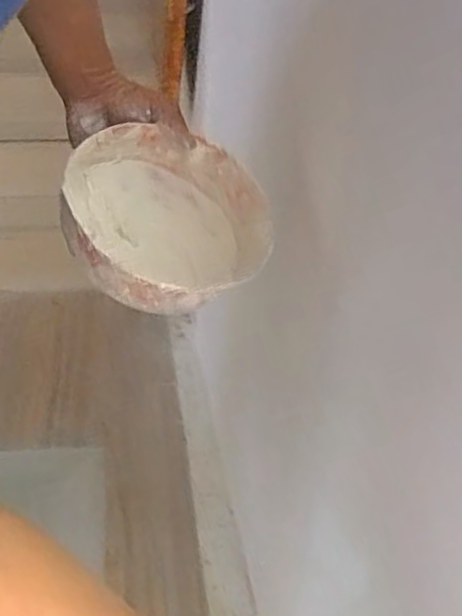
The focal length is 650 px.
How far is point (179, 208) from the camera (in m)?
0.596
